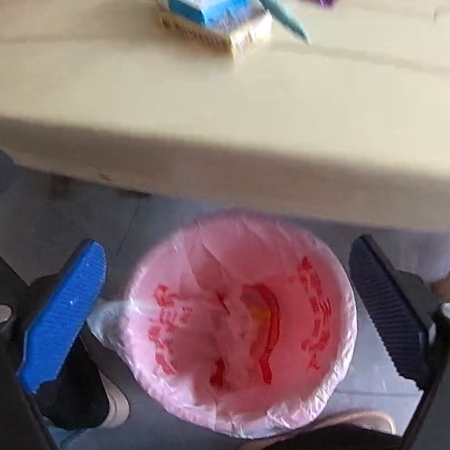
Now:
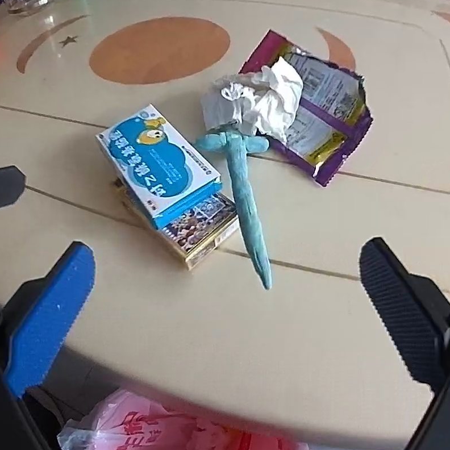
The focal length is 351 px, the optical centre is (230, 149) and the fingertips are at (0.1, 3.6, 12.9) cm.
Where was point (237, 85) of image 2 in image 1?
out of view
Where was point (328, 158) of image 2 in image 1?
out of view
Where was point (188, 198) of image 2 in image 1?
out of view
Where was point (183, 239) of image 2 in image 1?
[225, 28]
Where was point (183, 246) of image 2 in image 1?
[226, 31]
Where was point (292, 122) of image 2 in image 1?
out of view
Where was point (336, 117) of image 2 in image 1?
out of view
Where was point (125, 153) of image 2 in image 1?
out of view
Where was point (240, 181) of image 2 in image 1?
out of view
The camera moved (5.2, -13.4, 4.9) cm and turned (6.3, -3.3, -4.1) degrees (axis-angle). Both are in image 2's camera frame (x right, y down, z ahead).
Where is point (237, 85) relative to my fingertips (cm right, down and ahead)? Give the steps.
Same point in image 1: out of view, so can't triangulate
Estimated depth: about 31.0 cm
Right of the camera = (x - centre x) * depth / focal length = (237 - 230) * 31.0 / 351 = 0.6 cm
Down from the camera = (y - centre y) * depth / focal length = (85 - 149) * 31.0 / 351 = -5.7 cm
Offset = (right, down, depth) - fingertips = (0.6, -5.7, 31.0) - (0.1, 3.6, 12.9) = (0.5, -9.3, 18.1) cm
Is that point where the fingertips would close? no
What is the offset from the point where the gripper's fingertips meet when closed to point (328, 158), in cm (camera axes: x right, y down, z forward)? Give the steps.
Same point in image 1: out of view, so can't triangulate
Estimated depth: about 30.3 cm
Right of the camera: about 8.7 cm
Down from the camera: about 0.8 cm
Offset = (right, down, depth) - fingertips = (8.7, 0.8, 30.3) - (0.1, 3.6, 12.9) = (8.6, -2.8, 17.4) cm
Is that point where the fingertips would close? no
